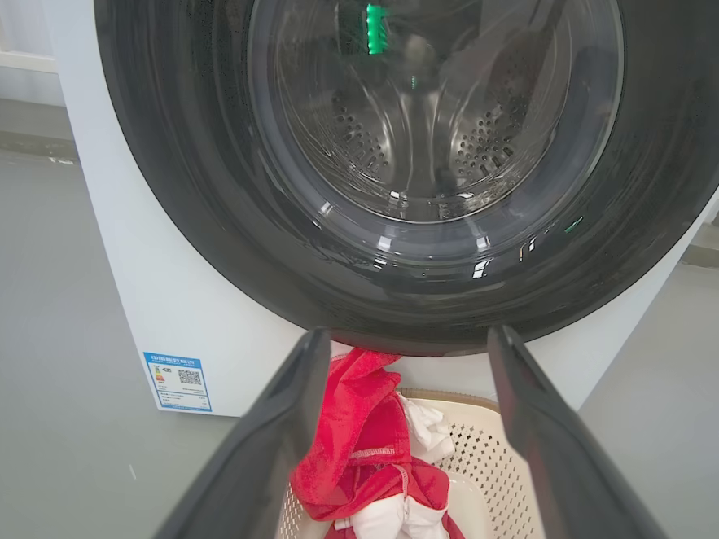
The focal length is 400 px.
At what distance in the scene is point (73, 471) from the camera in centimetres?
50.2

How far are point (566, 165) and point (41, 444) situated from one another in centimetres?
69.5

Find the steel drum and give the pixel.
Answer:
(423, 148)

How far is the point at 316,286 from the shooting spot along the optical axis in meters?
0.422

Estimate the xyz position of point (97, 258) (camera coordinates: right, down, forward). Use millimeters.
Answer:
(-486, -19, 812)

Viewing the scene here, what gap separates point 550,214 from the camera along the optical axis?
382mm

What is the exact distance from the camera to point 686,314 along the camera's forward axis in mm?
1007

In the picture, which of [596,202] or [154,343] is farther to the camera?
[154,343]

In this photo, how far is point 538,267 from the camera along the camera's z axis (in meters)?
0.395

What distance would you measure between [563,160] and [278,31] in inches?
10.84

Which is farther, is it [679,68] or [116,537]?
[116,537]

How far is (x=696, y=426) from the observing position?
26.84 inches

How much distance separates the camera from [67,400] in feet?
1.892

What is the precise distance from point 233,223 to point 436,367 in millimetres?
294

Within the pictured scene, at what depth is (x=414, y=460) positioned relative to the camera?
1.492 ft

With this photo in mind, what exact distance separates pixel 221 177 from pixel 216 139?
0.101 feet

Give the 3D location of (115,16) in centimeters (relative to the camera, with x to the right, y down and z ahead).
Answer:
(-15.0, -15.7, 27.1)
